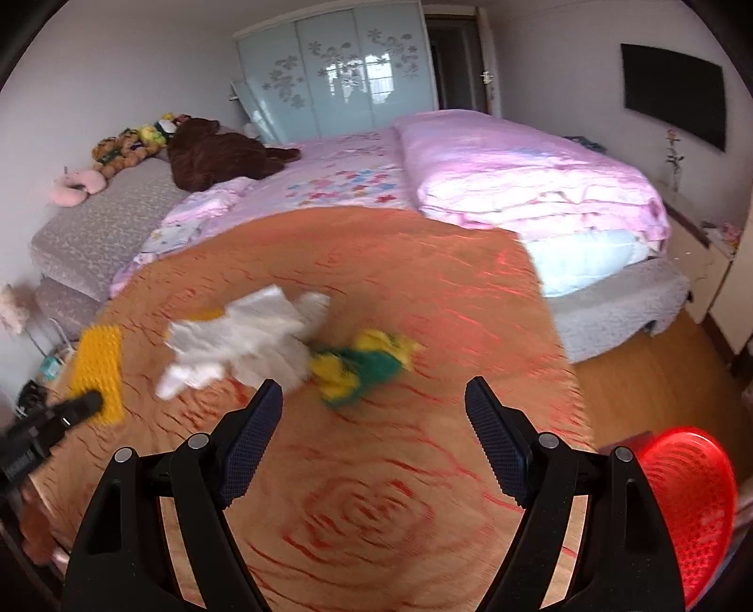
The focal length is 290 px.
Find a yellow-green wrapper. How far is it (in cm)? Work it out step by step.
Pixel: (363, 367)
Opposite edges: (355, 338), (375, 386)
Size in pixels = √((375 - 355)² + (386 - 338)²) = 52 px
Physical size ≈ 3.2 cm
Depth = focal length × physical size / size in pixels = 290 × 3.2 / 52 = 17.8 cm
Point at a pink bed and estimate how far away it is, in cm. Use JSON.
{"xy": [494, 179], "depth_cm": 56.1}
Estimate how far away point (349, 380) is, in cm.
15.9
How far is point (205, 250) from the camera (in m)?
0.41
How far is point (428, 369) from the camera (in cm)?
19.2
